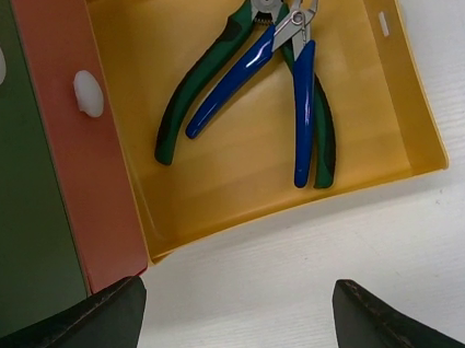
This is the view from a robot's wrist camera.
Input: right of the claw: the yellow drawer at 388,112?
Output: Yep.
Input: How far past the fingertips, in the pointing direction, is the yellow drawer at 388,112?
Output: 17.2 cm.
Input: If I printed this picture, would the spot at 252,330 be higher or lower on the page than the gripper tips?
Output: Lower.
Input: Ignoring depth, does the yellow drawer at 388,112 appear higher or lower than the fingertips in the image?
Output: Higher.
